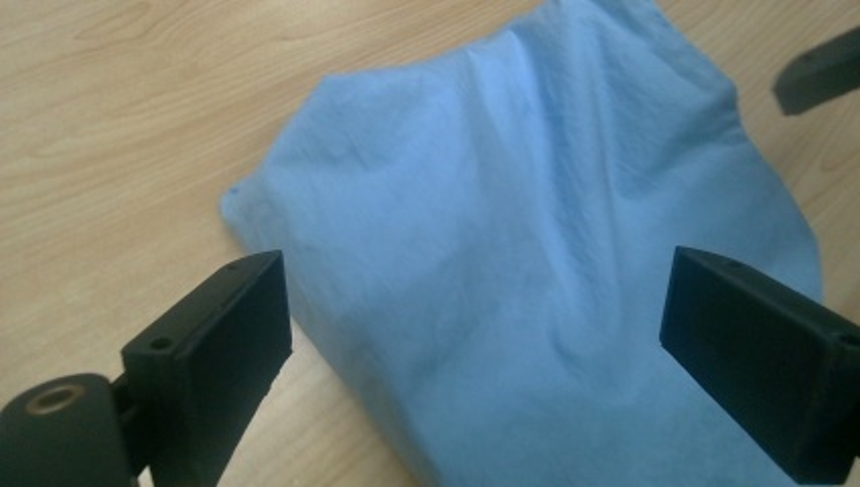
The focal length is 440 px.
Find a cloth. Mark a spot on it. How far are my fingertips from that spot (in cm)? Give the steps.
Where the fingertips would meet: pixel (470, 268), depth: about 11.2 cm
Cloth: pixel (528, 252), depth: about 17.2 cm
Forward = object depth - fingertip depth = 17.2 - 11.2 = 6.0 cm
Right of the fingertips: about 2.8 cm
Down from the fingertips: about -0.3 cm
Straight-line distance = sqrt(forward^2 + right^2 + down^2) = sqrt(6.0^2 + 2.8^2 + (-0.3)^2) = 6.6 cm
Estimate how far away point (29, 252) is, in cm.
16.5
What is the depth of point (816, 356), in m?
0.061
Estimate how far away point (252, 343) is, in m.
0.079
